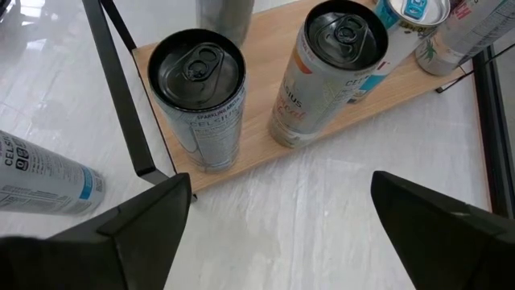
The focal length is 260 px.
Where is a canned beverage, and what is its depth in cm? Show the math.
Position in the image: (197, 64)
Edge pixels: (157, 102), (244, 99)
Apparent size = sqrt((244 - 157)^2 + (102 - 99)^2) = 87 px
Real size ≈ 4.8 cm
Depth = focal length * real size / apparent size = 260 * 4.8 / 87 = 14.3 cm
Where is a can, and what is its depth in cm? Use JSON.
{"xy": [51, 185], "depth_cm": 21.5}
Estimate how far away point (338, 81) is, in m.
0.169
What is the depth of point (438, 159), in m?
0.364
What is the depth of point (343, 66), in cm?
16.0
